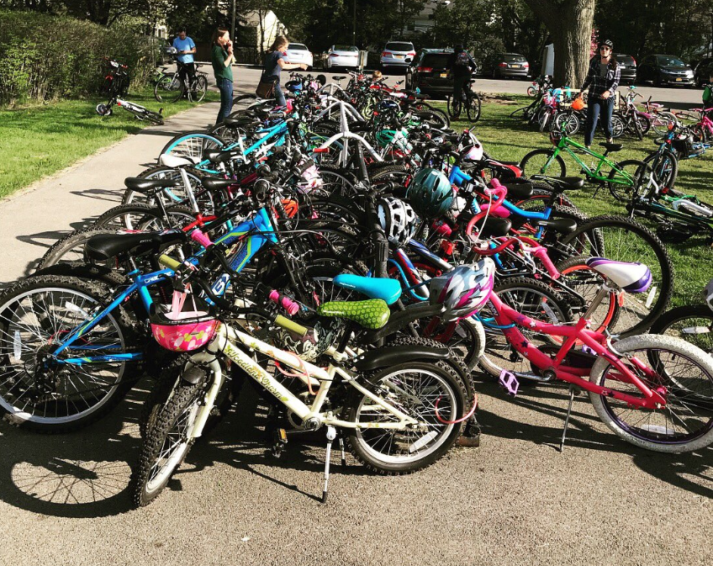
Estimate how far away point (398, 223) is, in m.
4.18
